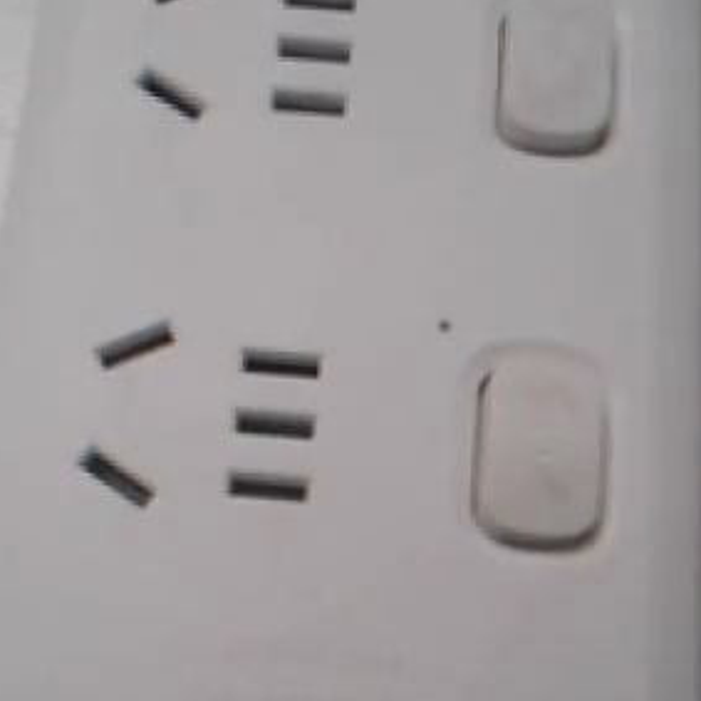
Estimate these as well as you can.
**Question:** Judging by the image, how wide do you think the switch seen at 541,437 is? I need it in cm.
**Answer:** 1.2 centimetres

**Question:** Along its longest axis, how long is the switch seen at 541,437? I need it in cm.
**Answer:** 1.9 centimetres

